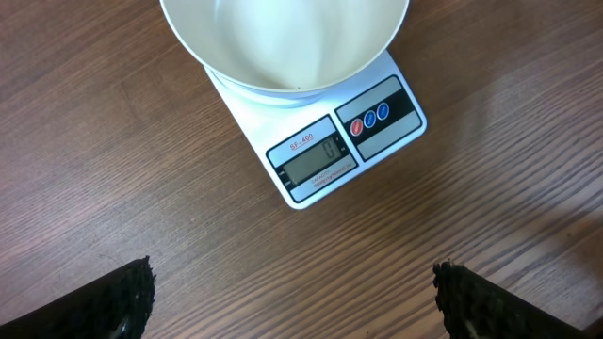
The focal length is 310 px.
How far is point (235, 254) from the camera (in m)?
0.288
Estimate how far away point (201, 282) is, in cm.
28.5
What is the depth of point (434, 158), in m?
0.302
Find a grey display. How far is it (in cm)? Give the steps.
Location: (323, 153)
Edge pixels: (288, 175), (336, 146)
Size in the image = √((336 - 288)² + (175 - 146)²) = 56 px
Physical size ≈ 5.1 cm
Depth = focal length × physical size / size in the image = 310 × 5.1 / 56 = 28.2 cm
